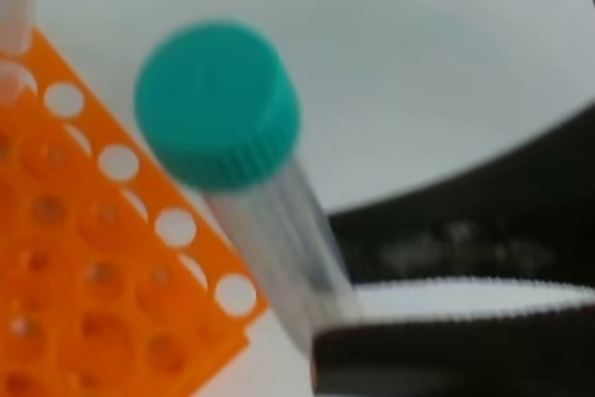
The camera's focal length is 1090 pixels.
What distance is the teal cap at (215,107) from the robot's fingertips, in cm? Around 2.6 cm.
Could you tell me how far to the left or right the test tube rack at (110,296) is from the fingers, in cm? Left 6.8 cm.
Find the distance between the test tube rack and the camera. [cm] Around 41.3 cm.
